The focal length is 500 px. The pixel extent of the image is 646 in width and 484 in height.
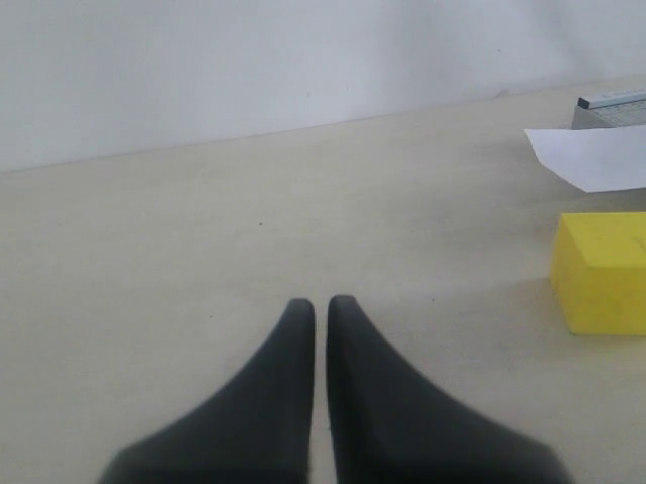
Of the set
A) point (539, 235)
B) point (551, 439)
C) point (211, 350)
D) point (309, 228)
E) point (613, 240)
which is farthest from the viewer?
point (309, 228)

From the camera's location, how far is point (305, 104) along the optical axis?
27.04 inches

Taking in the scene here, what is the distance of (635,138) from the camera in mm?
486

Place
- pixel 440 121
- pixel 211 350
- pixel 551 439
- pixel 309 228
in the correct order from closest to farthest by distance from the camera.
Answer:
pixel 551 439, pixel 211 350, pixel 309 228, pixel 440 121

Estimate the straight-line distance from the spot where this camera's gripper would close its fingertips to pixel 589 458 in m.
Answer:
0.231

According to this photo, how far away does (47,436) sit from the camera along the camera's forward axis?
0.316 metres

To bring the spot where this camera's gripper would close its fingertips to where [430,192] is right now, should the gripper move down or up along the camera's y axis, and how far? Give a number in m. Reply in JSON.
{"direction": "up", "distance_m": 0.061}

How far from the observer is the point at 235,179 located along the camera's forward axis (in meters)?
0.582

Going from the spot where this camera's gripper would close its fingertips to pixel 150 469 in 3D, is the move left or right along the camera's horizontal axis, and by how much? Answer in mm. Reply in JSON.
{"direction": "left", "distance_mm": 19}

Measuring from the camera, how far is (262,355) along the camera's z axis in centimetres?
8.7

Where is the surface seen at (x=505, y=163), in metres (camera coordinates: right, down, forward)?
(0.203, -0.062, 0.551)

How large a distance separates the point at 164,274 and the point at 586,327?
33.6cm

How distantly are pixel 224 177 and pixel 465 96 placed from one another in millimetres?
367

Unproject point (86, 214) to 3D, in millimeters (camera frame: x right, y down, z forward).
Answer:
(-256, -6, 547)

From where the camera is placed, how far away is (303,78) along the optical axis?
666 mm

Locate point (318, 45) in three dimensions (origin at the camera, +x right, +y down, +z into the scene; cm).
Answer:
(-0.3, -22.5, 64.5)

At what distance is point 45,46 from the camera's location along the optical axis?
598mm

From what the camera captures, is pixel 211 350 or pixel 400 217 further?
pixel 400 217

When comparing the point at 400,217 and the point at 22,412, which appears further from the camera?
the point at 400,217

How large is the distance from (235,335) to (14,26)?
47.4 centimetres

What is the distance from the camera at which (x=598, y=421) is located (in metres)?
0.288

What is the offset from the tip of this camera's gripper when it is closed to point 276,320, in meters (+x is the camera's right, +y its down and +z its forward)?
(-0.036, 0.045, 0.261)

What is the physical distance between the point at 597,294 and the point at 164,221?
396 millimetres

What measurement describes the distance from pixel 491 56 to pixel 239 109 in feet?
1.153

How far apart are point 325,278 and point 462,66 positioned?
42.3cm

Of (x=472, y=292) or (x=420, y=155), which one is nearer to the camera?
(x=472, y=292)

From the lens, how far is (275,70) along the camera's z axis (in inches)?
25.75
